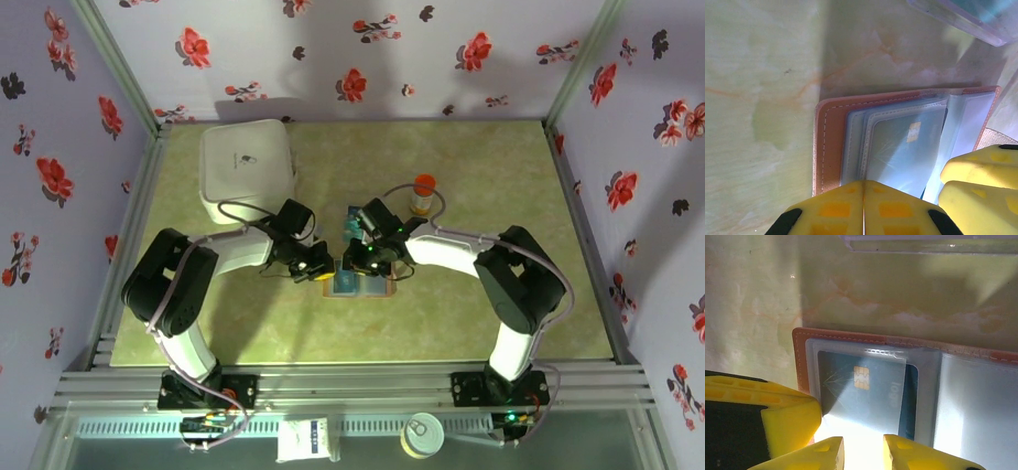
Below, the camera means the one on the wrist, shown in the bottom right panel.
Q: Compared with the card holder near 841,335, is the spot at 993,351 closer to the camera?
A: Yes.
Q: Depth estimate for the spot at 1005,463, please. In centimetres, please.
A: About 8.1 centimetres.
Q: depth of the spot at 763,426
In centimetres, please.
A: About 9.1 centimetres.
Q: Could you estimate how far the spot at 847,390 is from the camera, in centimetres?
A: About 11.1 centimetres.
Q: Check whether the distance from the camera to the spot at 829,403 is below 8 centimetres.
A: No.
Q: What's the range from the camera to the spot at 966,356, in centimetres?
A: About 8.8 centimetres.
